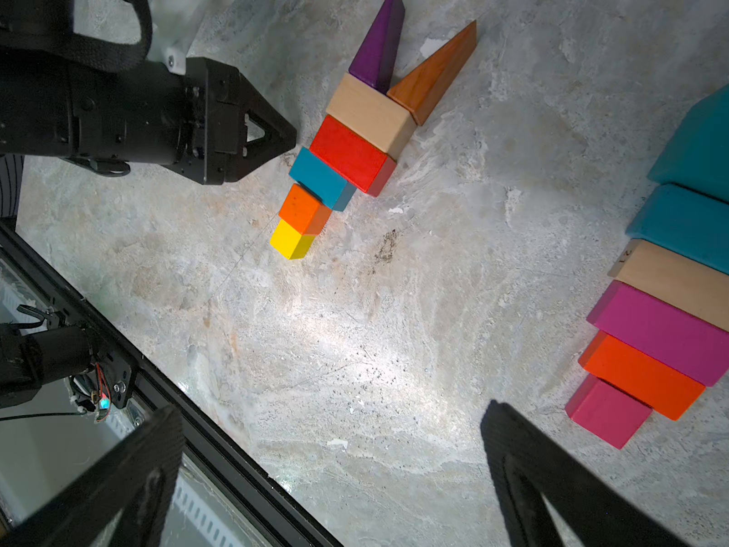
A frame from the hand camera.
Hey, if I want the gripper to keep clear of the beige block @ (363, 109), should it head down or up in the picture?
Options: down | up
down

Which side is the beige block @ (363, 109) on compared to the pink block @ (689, 344) in the image, right or left?
Options: right | left
left

Image-space vertical direction needed to move the beige block @ (363, 109) onto the orange cube @ (306, 213): up or down?
Options: up | down
down

Is the end effector positioned to the left of the orange cube @ (306, 213)?
Options: No | Yes
No

